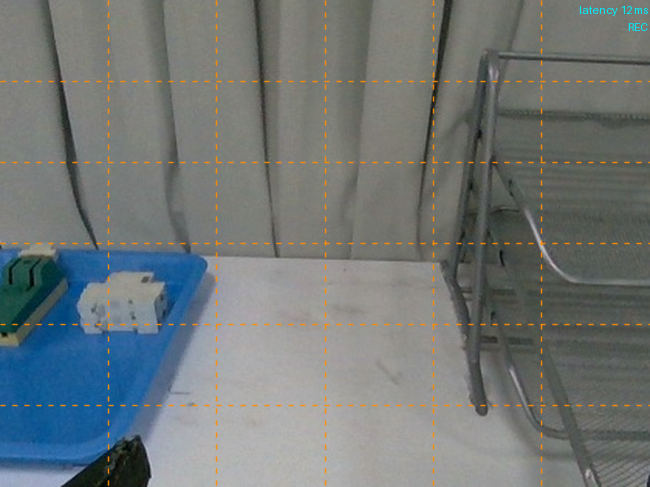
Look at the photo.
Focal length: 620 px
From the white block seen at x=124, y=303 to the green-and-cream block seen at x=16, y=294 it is 4.4 in.
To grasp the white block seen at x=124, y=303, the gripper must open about 3.2 in.
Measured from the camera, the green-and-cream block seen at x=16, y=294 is 23.2 in away.
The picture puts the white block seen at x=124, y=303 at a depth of 22.6 in.
